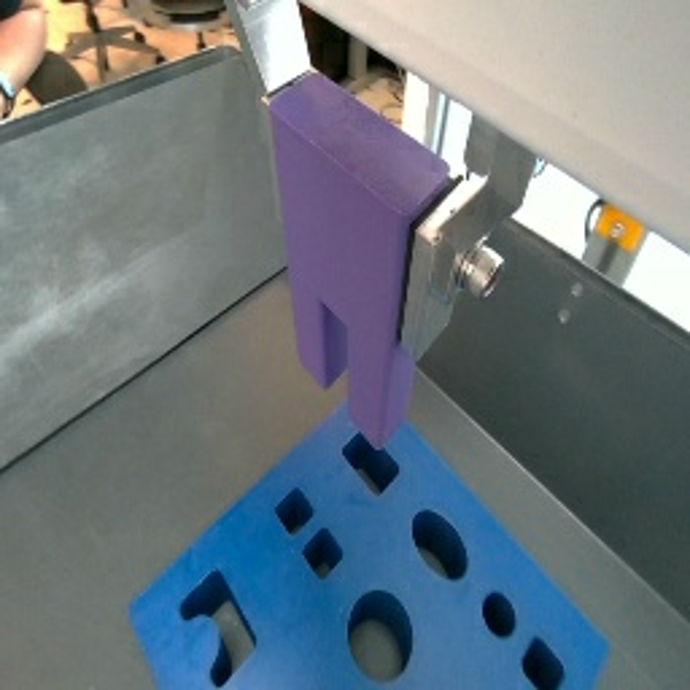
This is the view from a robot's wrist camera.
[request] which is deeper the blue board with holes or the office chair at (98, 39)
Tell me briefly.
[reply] The office chair.
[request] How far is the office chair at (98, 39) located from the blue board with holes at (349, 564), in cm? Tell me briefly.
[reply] Straight line: 274.8 cm.
